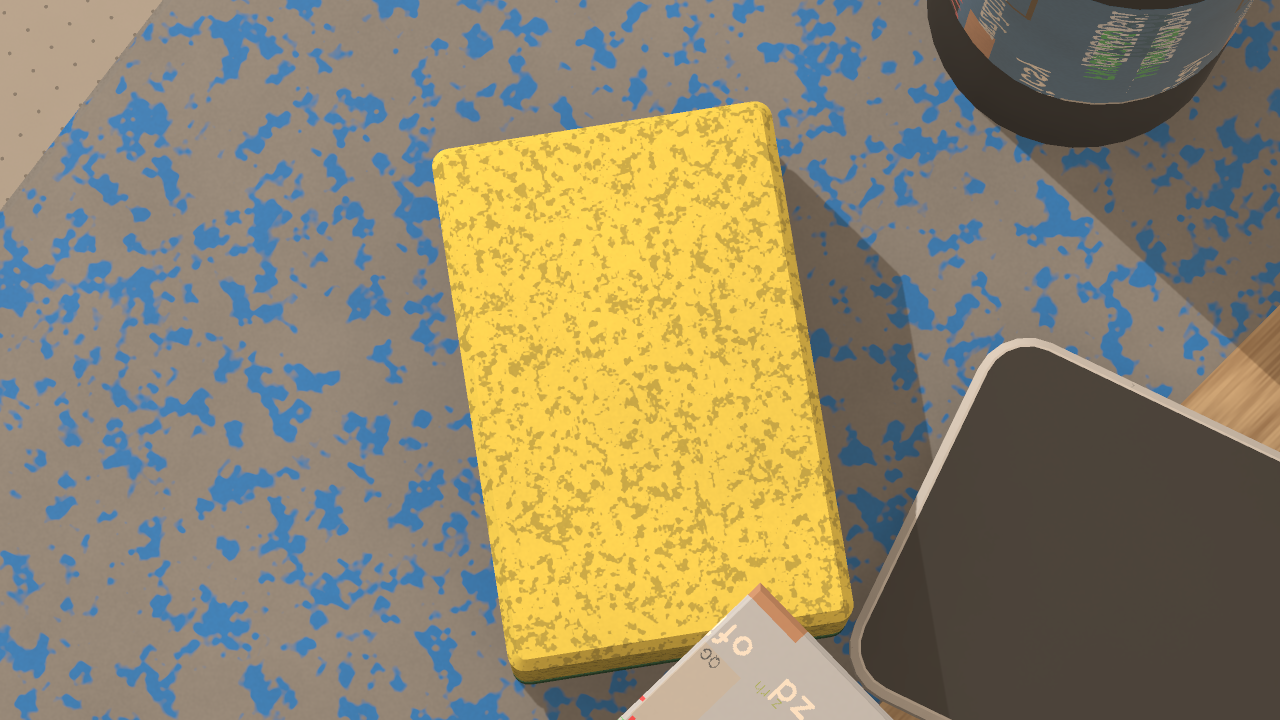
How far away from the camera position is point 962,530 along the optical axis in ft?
2.729

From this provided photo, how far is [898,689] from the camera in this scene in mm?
827

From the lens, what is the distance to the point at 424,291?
2.781 ft

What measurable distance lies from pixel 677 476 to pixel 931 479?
2.19 inches

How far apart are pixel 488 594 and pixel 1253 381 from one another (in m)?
0.155

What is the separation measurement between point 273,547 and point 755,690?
284mm

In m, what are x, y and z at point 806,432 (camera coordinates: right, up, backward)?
(0.031, -0.014, -0.809)

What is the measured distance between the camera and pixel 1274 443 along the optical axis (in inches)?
33.18

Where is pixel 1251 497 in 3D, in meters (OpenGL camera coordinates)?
(0.118, -0.027, -0.833)

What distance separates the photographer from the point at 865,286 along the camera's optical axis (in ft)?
2.781

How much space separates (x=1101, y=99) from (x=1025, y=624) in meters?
0.102

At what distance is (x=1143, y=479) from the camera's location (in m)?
0.833

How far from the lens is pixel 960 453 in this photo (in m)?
0.834

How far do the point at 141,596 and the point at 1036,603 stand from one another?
0.568 feet

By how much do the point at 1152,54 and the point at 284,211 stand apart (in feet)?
0.593

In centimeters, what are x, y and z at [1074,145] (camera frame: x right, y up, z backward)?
(8.6, 4.2, -85.0)

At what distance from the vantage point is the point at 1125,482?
83.3cm

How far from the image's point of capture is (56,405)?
2.769 ft
